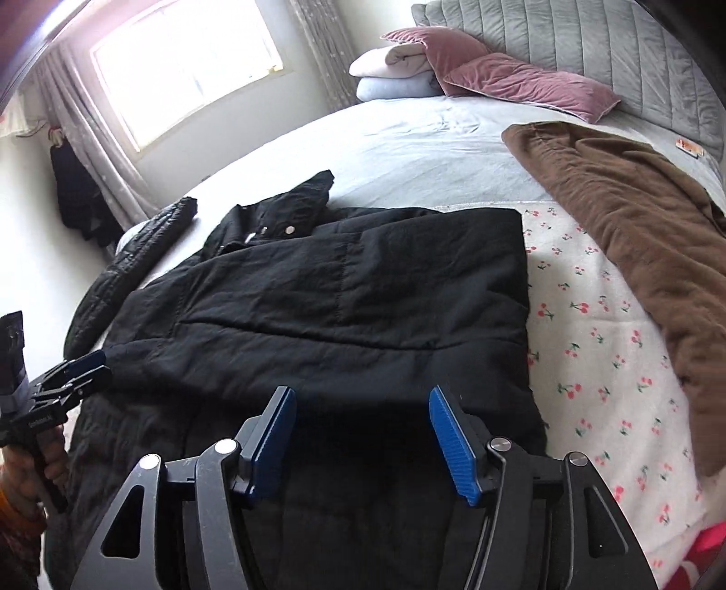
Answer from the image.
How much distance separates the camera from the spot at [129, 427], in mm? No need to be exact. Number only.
235

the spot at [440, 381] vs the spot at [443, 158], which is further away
spot at [443, 158]

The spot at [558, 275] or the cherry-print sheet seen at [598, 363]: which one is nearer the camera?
cherry-print sheet seen at [598, 363]

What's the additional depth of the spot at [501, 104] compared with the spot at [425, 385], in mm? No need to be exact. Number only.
535

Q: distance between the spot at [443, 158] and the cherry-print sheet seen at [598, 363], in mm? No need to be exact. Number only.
433

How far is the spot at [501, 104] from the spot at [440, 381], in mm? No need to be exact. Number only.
1046

